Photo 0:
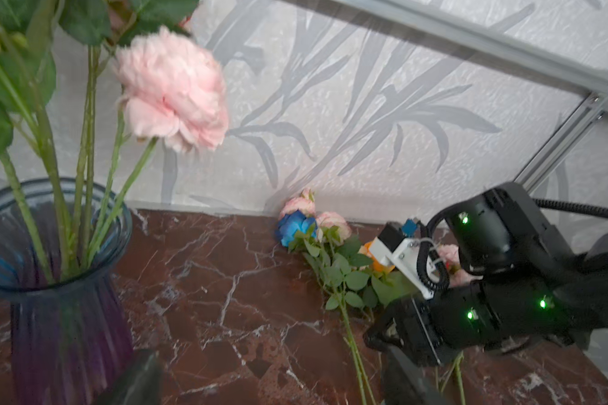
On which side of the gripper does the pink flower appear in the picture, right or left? Left
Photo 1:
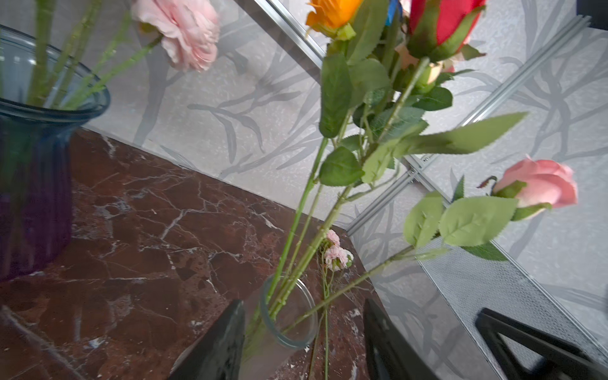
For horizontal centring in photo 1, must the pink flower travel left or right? Left
